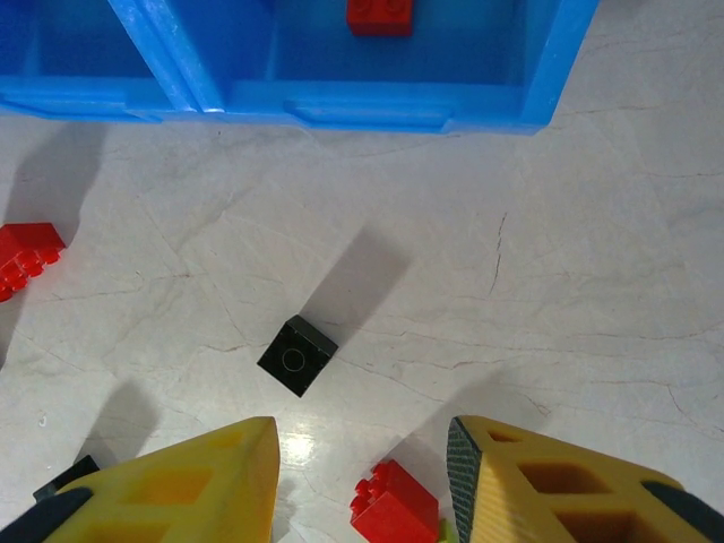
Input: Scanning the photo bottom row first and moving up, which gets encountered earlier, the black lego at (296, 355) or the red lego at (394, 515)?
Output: the red lego
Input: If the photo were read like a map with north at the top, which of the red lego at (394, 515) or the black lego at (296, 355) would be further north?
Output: the black lego
